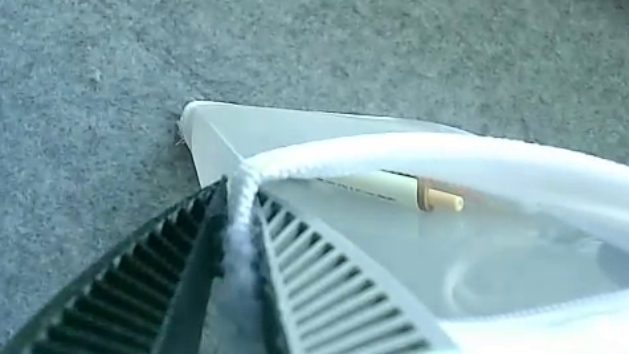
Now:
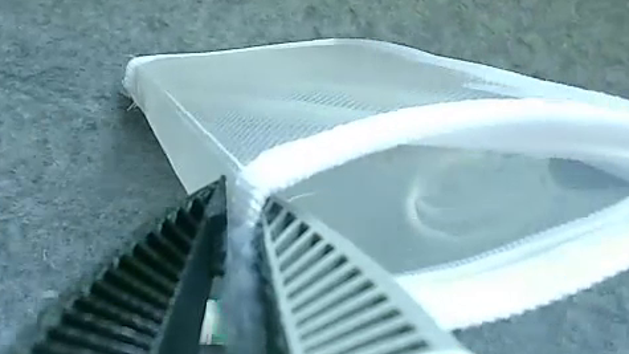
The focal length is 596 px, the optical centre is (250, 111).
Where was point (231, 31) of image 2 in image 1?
[405, 102]
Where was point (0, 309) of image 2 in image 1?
hidden
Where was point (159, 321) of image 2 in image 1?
on the gripper
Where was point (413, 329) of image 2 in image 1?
on the gripper
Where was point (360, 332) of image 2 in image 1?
on the gripper
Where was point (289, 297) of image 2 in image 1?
on the gripper
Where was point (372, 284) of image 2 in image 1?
on the gripper
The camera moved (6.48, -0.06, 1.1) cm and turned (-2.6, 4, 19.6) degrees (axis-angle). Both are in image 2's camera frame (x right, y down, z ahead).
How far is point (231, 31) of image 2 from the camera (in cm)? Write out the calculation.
In image 1: (405, 102)
Lens distortion: small
Without the rotation = (405, 102) rotated by (2.6, -4, -19.6) degrees = (346, 32)
Parallax in x = 346 - 231 = 115 px
Pixels from centre = 346 - 250 = 96 px
Depth = (focal length * move right - pixels from centre * move ahead) / parallax = (596 * 6.48 - 96 * 1.1) / 115 = (3862.08 - 105.6) / 115 = 3756.48 / 115 = 32.7 cm
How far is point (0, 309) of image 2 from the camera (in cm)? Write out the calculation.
In image 1: hidden, so can't triangulate
Estimated depth ≈ 27.9 cm
